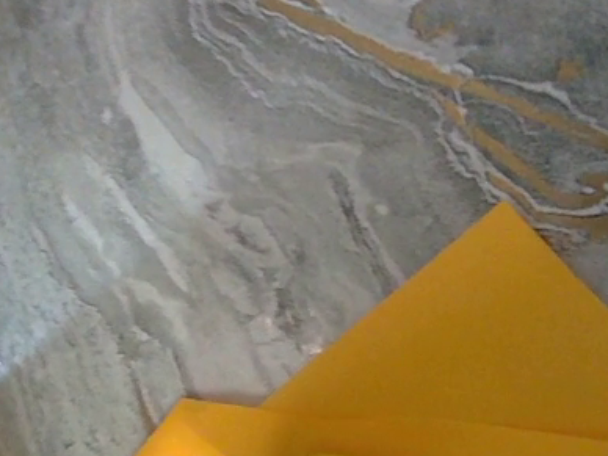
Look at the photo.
Work out how far the paper near (502, 348) is from the camera's viewpoint. (Unit: inches) Answer in a sentence. The depth is 3.3 inches.
Need depth of pixel (69, 395) from the camera. (Unit: inches) Tell me briefly. 4.7 inches.
is pixel (273, 248) more distant from the lens than pixel (66, 278) No
ok so pixel (54, 76) and pixel (342, 293), which one is further away from the camera in this shot
Answer in a sentence. Pixel (54, 76) sits farther back.
Which has the lower depth value, pixel (519, 406) or pixel (52, 289)? Answer in a sentence. It looks like pixel (519, 406) is nearer.
